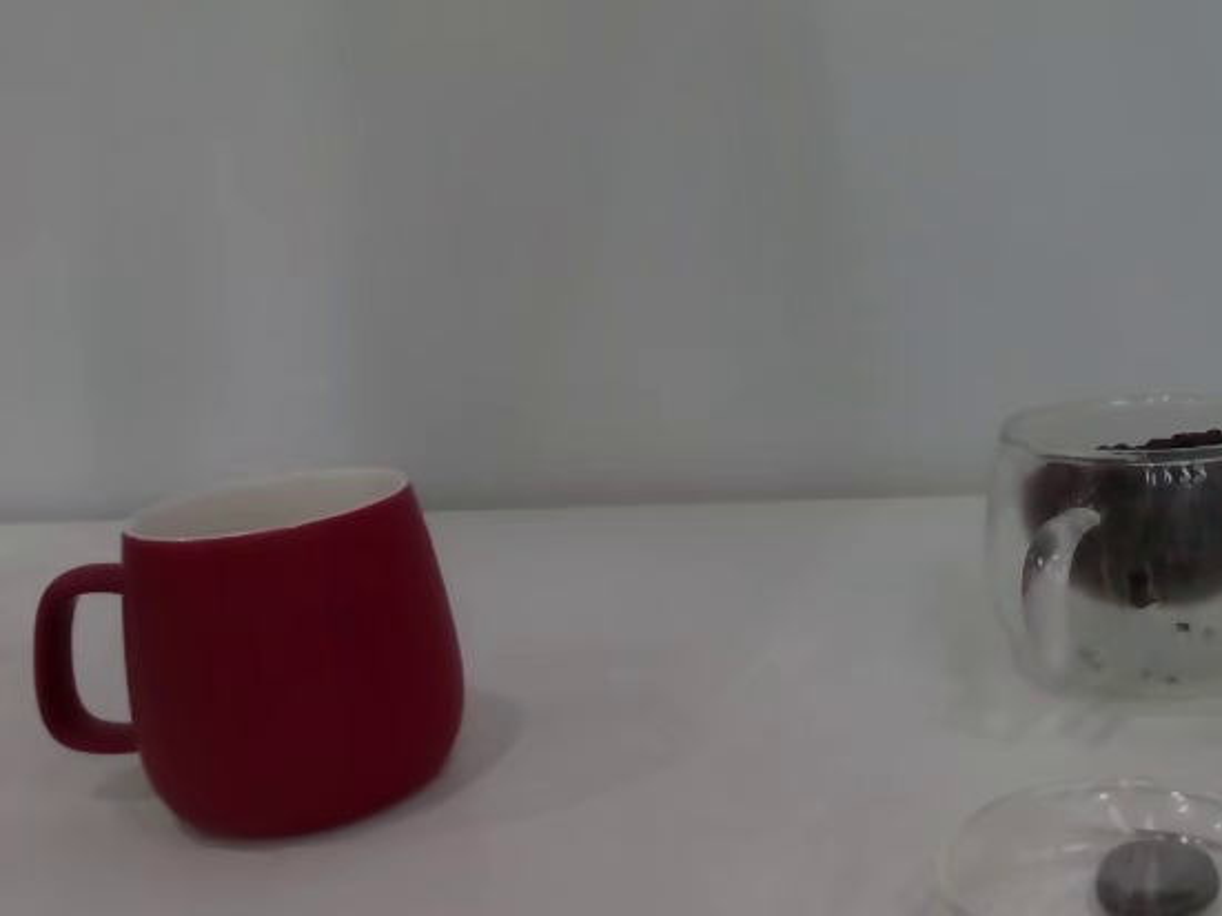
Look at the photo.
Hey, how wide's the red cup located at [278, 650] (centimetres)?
12.0 centimetres.
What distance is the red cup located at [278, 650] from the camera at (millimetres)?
349 millimetres.
